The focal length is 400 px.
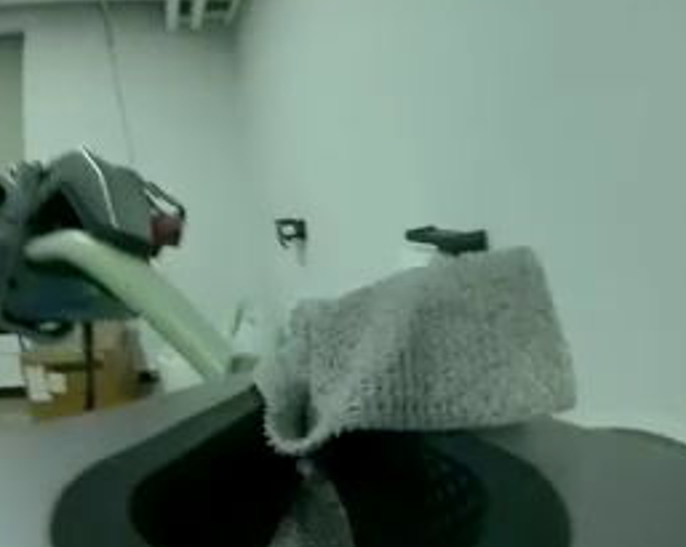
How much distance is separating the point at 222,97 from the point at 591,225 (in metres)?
2.707

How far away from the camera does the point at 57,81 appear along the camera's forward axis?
7.301 ft

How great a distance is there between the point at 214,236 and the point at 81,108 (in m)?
1.320

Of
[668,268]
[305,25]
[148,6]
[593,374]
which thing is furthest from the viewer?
[148,6]

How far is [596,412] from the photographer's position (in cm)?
64.4

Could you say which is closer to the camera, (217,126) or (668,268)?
(668,268)

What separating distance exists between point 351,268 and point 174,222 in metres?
1.236

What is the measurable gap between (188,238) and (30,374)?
1343mm

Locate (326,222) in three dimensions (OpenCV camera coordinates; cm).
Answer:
(-6.4, -19.8, 159.0)

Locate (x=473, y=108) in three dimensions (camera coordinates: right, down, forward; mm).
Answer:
(271, -327, 752)

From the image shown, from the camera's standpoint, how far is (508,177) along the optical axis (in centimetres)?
72.1

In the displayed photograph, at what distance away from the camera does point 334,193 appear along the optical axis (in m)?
1.475

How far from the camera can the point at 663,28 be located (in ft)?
1.254

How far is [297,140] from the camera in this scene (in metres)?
1.740

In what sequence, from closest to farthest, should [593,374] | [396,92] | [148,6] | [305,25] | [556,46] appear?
[556,46]
[593,374]
[396,92]
[305,25]
[148,6]

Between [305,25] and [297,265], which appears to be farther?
[297,265]

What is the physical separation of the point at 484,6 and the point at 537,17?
0.135 metres

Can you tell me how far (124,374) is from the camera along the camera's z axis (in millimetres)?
2251

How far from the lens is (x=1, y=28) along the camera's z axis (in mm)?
1987

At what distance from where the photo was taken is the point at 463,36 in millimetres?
715

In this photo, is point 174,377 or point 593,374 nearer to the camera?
point 593,374

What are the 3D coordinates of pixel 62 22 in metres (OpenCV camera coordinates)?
(-2.046, -1.694, 2.150)

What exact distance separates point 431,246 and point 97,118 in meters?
2.610
